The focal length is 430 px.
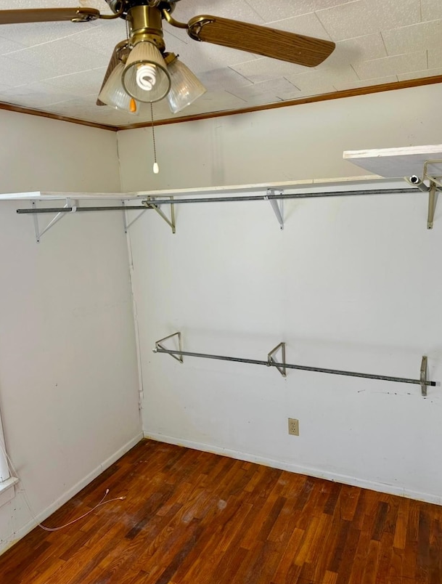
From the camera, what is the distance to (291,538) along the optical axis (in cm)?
233

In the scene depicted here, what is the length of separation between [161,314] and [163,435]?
99 cm

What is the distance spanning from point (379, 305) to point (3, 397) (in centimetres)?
218

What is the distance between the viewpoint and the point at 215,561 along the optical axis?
2.21 meters

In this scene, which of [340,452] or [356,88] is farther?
[340,452]

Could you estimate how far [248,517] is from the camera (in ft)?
8.22

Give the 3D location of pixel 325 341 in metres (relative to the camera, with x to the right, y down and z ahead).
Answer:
(0.65, 0.31, 2.67)

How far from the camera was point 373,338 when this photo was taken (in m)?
2.54

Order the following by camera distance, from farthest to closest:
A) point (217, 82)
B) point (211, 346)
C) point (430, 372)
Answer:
point (211, 346) > point (430, 372) > point (217, 82)

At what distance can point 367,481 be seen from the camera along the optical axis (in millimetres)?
2702

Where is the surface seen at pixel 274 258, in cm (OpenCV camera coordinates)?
(34, -21, 272)

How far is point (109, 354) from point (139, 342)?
304 mm

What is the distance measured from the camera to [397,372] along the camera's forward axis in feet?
8.23

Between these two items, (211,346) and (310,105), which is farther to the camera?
(211,346)

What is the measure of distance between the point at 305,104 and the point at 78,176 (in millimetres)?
1509

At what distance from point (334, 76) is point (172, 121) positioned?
3.95 ft

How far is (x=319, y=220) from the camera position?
255cm

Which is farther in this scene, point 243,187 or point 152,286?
point 152,286

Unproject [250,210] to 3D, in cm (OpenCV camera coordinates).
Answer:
(19, -52, 274)

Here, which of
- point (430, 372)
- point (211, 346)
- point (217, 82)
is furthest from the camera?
point (211, 346)

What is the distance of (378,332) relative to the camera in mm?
2516

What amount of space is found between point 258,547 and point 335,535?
433mm

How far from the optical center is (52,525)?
100.0 inches
